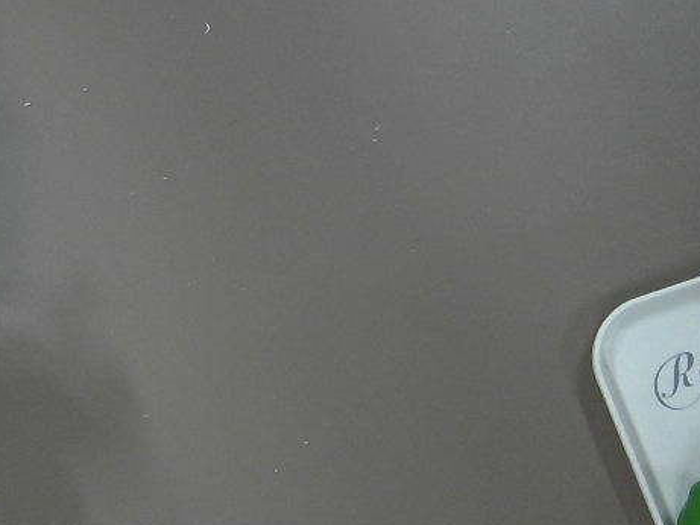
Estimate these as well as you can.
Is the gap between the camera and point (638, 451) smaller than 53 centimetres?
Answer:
yep
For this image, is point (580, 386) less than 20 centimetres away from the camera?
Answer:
nope
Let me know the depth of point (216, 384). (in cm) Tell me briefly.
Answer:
The estimated depth of point (216, 384) from the camera is 39.1 centimetres.
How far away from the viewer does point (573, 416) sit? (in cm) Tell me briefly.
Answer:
The camera is separated from point (573, 416) by 38.8 centimetres.
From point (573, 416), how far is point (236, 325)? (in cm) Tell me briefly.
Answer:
The actual distance between point (573, 416) and point (236, 325) is close to 19.0 centimetres.
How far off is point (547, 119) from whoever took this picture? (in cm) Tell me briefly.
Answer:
From the lens, point (547, 119) is about 41.9 centimetres away.
